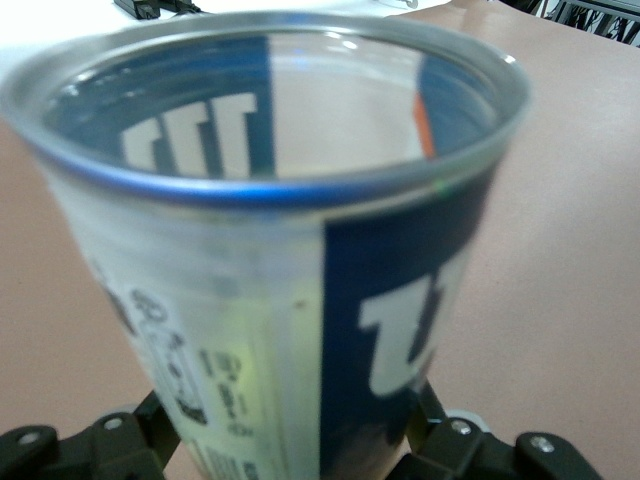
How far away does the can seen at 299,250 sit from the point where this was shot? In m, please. About 0.085 m from the camera.
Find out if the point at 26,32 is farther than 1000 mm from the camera No
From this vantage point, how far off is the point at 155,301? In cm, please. Somewhere near 8.7 cm.
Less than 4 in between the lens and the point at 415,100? No
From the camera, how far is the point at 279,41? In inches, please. The depth is 6.3 in.
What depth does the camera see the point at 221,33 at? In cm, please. 14.6 cm from the camera.
